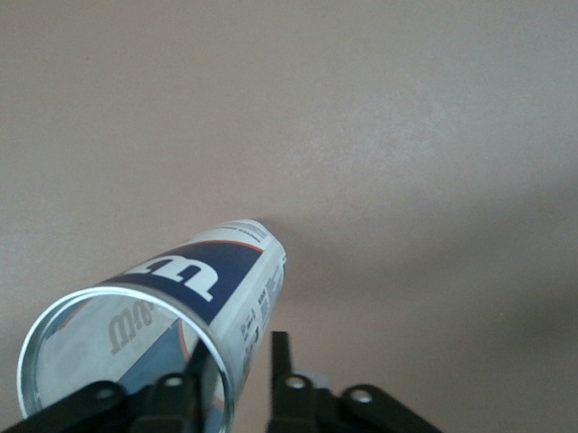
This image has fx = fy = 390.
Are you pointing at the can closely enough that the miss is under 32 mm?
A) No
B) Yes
A
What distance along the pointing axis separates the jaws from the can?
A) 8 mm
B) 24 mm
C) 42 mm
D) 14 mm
B
